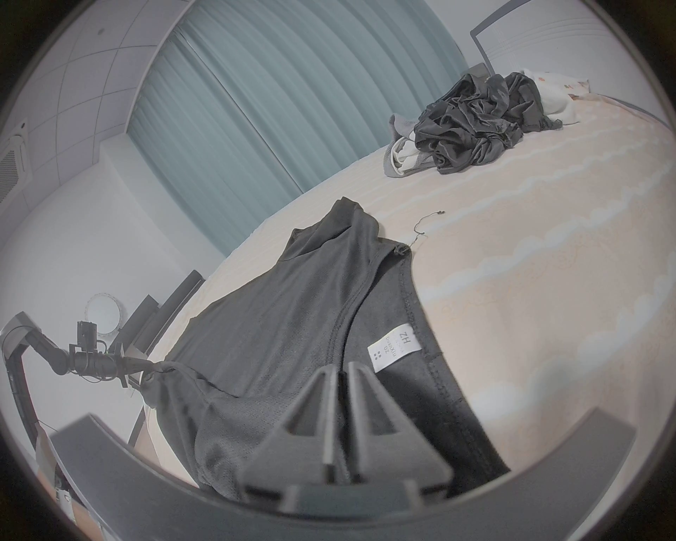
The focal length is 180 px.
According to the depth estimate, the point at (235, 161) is 1474 mm from the camera.
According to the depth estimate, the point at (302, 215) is 597 mm from the camera.
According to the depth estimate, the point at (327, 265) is 218 mm from the camera.
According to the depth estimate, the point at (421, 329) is 101 mm from the camera.
